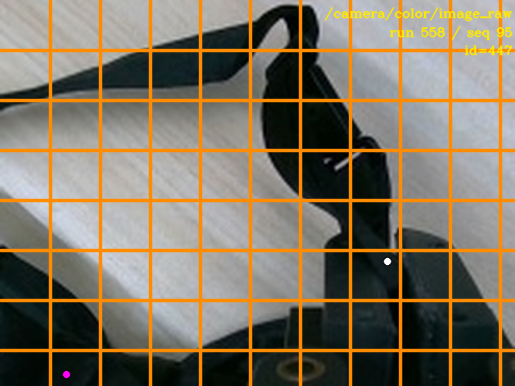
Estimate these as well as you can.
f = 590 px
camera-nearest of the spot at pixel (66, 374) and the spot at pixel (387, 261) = the spot at pixel (387, 261)
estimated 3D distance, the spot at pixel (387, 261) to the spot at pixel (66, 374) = 71mm
